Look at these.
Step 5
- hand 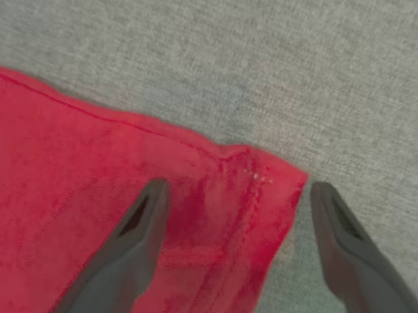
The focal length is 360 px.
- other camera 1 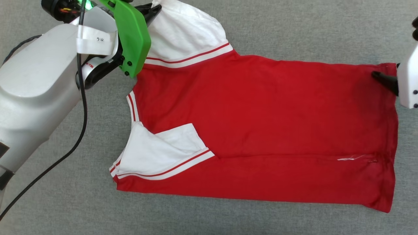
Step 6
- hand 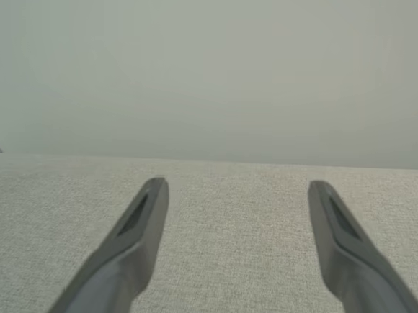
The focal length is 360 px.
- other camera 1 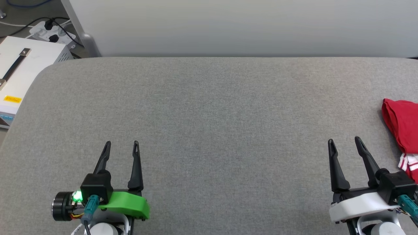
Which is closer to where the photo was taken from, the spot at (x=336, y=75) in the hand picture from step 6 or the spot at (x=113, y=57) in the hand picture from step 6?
the spot at (x=336, y=75) in the hand picture from step 6

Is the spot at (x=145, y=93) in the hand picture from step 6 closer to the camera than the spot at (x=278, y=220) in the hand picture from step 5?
no

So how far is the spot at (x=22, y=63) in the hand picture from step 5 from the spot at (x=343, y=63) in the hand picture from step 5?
about 10.4 cm

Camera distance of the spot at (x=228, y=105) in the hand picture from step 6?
about 64.5 cm

